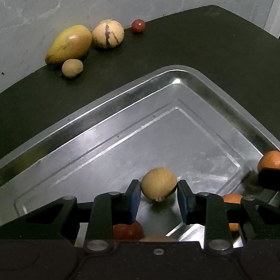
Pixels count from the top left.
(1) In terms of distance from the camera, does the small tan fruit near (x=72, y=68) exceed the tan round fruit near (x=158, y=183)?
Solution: yes
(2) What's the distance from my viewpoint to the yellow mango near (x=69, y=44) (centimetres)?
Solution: Approximately 24.8 centimetres.
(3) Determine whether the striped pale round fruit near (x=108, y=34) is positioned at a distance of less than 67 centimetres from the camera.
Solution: yes
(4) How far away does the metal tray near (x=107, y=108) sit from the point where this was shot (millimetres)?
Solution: Roughly 228 millimetres from the viewpoint.
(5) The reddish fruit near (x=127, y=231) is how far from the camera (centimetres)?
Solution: It's roughly 15.3 centimetres from the lens.
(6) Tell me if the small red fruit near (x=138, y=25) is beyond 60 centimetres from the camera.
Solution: no
